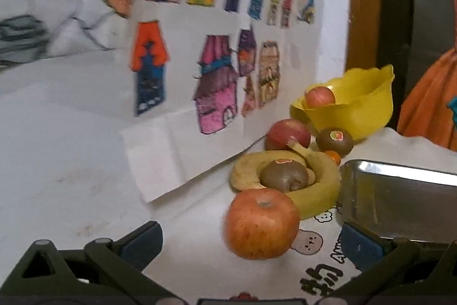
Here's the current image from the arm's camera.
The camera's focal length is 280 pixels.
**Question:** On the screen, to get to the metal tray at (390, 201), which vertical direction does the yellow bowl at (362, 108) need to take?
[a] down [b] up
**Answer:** [a] down

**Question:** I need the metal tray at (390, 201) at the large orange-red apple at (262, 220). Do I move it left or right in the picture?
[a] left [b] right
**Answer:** [a] left

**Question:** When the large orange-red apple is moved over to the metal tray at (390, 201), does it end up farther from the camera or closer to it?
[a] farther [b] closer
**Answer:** [a] farther

